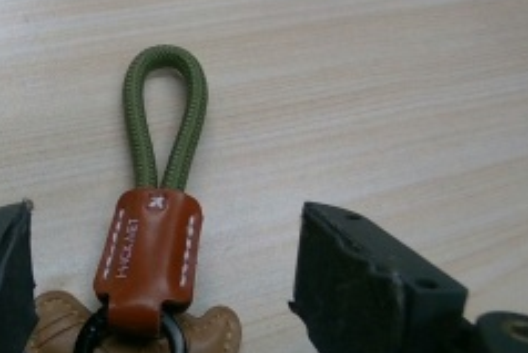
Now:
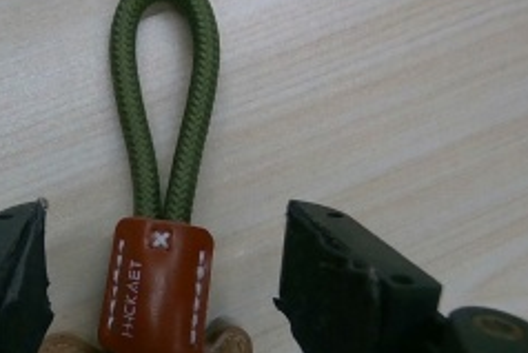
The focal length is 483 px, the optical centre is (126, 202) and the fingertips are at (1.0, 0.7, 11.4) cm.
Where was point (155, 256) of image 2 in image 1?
[151, 213]
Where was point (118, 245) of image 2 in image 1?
[118, 214]
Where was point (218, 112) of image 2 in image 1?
[208, 138]
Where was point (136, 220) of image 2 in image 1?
[136, 191]
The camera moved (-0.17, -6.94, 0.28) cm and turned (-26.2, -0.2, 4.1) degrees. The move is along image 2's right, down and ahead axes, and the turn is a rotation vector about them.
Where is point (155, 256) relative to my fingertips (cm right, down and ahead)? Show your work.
In image 1: (151, 213)
Lens distortion: small
Without the rotation = (151, 213) rotated by (26.2, 0.2, -4.1) degrees = (148, -24)
Shift in y = -24 − 256 = -280 px
Pixels from centre = -24 − 202 = -226 px
Depth = (focal length × move down − pixels from centre × move ahead) / shift = (483 × (-6.94) − (-226) × 0.28) / (-280) = (-3352.02 − (-63.28)) / (-280) = -3288.74 / (-280) = 11.7 cm
Right of the camera = (x − centre x) × depth / focal length = (155 − 126) × 11.7 / 483 = 0.7 cm
Down from the camera = (y − centre y) × depth / focal length = (256 − 202) × 11.7 / 483 = 1.3 cm
From the fingertips = (right, down, depth) − fingertips = (0.7, 1.3, 11.7) − (1.0, 0.7, 11.4) = (-0.3, 0.6, 0.3) cm
Would closing now pinch that exact spot? yes
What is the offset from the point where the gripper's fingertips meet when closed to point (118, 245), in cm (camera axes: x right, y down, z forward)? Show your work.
In image 1: (118, 214)
Lens distortion: small
Without the rotation = (118, 214) rotated by (26.2, 0.2, -4.1) degrees = (111, -20)
Shift in y = -20 − 245 = -265 px
Pixels from centre = -20 − 202 = -222 px
Depth = (focal length × move down − pixels from centre × move ahead) / shift = (483 × (-6.94) − (-222) × 0.28) / (-265) = (-3352.02 − (-62.16)) / (-265) = -3289.86 / (-265) = 12.4 cm
Right of the camera = (x − centre x) × depth / focal length = (118 − 126) × 12.4 / 483 = -0.2 cm
Down from the camera = (y − centre y) × depth / focal length = (245 − 202) × 12.4 / 483 = 1.1 cm
From the fingertips = (right, down, depth) − fingertips = (-0.2, 1.1, 12.4) − (1.0, 0.7, 11.4) = (-1.2, 0.4, 1.0) cm
Would closing now pinch that exact spot? maybe
